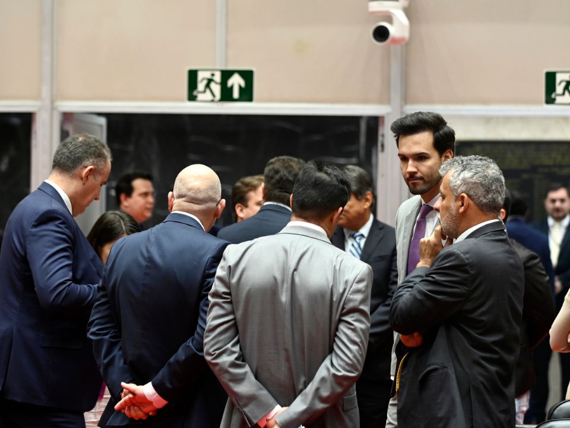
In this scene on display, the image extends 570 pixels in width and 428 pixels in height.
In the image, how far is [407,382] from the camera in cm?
571

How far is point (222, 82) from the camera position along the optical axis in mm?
12541

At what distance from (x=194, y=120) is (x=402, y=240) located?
24.3ft

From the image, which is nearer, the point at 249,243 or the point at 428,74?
the point at 249,243

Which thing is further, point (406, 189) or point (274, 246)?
point (406, 189)

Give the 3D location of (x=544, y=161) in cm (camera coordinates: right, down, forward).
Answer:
(191, -38, 1229)

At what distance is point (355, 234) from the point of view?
915 cm

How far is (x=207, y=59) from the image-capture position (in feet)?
41.4

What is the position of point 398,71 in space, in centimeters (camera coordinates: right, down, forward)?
(84, -105, 1233)

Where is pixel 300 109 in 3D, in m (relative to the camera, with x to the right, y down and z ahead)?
(0.12, -0.78, 12.48)

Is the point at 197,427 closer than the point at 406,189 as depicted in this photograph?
Yes

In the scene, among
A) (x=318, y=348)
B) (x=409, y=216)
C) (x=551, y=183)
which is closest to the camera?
(x=318, y=348)

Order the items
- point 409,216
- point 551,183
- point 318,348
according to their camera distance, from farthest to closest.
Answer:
point 551,183, point 409,216, point 318,348

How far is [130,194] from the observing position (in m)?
11.6

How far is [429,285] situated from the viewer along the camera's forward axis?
5.50 meters

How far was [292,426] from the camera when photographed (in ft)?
17.7

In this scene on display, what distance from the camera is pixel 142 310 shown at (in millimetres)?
5963

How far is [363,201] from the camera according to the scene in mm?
9017

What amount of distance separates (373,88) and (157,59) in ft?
5.41

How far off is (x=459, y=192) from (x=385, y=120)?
6697 millimetres

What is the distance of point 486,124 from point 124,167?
337cm

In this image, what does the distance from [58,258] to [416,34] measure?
6.13m

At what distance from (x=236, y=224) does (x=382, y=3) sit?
3.76 meters
